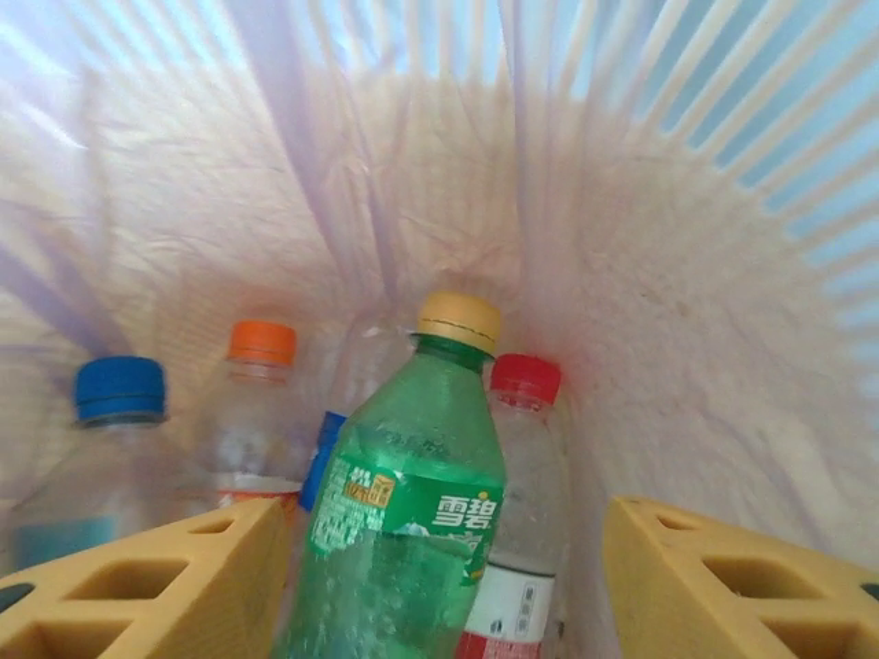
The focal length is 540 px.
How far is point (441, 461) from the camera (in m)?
0.161
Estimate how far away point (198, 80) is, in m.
0.103
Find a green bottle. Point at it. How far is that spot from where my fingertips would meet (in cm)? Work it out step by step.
Where the fingertips would meet: at (444, 525), depth ≈ 9.4 cm
Green bottle: at (405, 551), depth ≈ 15.7 cm
Ahead = object depth - fingertip depth = 15.7 - 9.4 = 6.3 cm
Right of the fingertips ≈ -1.1 cm
Down from the fingertips ≈ 3.1 cm
Distance = sqrt(ahead^2 + right^2 + down^2) = sqrt(6.3^2 + (-1.1)^2 + 3.1^2) = 7.1 cm
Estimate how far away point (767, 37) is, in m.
0.069
